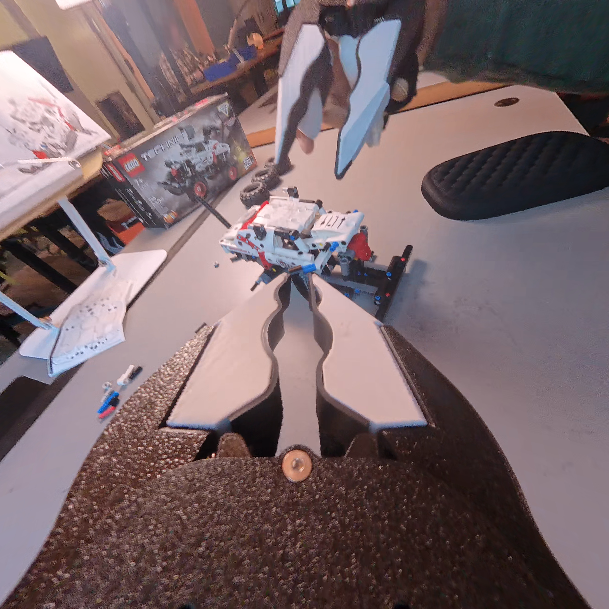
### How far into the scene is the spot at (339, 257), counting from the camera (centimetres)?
24.0

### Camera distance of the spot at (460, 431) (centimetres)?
6.3

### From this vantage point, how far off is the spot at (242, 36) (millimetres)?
3241

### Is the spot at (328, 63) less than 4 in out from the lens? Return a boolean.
False

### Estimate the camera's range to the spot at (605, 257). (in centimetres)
21.5

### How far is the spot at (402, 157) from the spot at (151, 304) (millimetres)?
465

